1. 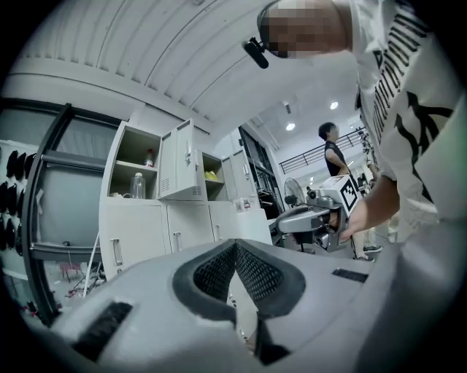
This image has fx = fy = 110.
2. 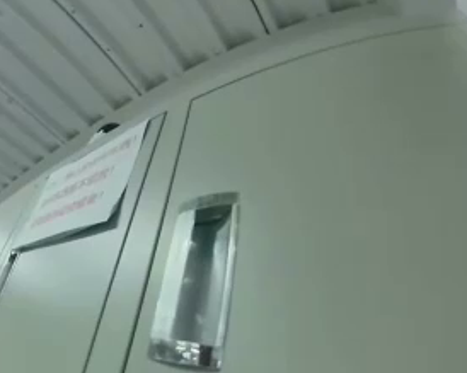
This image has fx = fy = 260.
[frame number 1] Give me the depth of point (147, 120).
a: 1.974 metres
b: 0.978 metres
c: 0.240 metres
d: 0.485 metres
b: 0.978 metres
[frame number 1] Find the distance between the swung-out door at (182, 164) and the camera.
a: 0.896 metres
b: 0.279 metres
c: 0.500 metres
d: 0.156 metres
c: 0.500 metres
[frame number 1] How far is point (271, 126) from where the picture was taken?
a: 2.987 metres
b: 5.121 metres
b: 5.121 metres
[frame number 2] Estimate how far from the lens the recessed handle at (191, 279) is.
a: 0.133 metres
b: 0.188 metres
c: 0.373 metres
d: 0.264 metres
a: 0.133 metres
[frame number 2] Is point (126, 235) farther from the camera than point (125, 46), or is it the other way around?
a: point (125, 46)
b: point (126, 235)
a: point (125, 46)
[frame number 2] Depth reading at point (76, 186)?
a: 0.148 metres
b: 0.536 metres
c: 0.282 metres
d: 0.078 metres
c: 0.282 metres
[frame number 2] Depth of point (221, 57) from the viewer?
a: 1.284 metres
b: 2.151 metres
a: 1.284 metres
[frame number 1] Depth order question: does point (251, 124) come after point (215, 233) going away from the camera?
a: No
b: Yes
b: Yes
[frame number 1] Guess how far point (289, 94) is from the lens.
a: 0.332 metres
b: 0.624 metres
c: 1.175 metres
c: 1.175 metres
